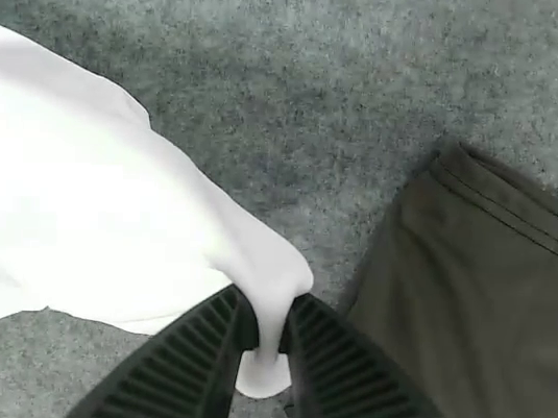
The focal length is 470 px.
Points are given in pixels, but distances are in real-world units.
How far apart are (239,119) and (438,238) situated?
0.407 ft

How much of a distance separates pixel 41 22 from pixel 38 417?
0.205 metres

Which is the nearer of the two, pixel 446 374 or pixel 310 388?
pixel 310 388

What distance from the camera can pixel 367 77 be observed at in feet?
0.835

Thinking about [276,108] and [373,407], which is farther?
[276,108]

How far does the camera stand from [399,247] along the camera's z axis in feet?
0.821

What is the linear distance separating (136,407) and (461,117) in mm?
235

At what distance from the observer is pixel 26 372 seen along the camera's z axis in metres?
0.253

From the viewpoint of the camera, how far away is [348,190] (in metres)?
0.258

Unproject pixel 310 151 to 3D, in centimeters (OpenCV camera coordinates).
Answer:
(1.7, -3.1, 25.5)

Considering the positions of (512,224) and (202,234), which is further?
(512,224)

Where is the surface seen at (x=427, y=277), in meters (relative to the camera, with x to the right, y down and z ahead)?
(0.080, 0.037, 0.251)

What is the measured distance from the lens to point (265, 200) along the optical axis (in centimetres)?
25.5

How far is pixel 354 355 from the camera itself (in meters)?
0.099

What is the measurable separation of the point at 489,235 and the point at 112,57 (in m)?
0.218

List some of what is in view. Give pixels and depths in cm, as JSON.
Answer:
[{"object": "dark olive shirt", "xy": [500, 296], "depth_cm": 25.1}]

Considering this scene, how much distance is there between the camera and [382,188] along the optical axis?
26.0 centimetres

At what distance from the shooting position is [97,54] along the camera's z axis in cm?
24.4
